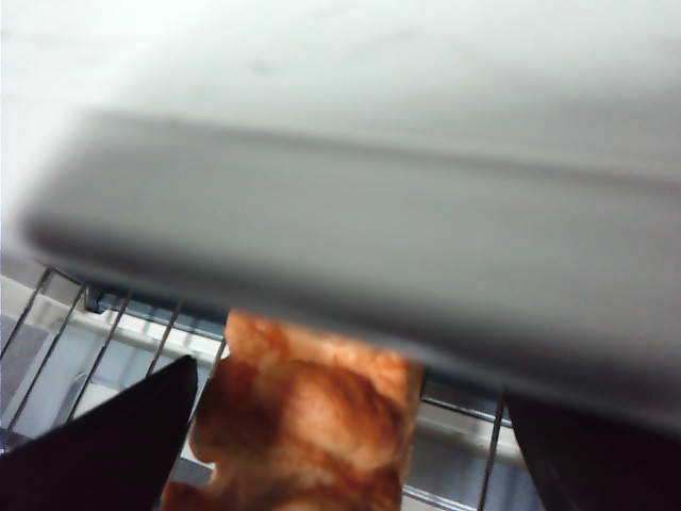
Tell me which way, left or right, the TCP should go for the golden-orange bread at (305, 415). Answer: left
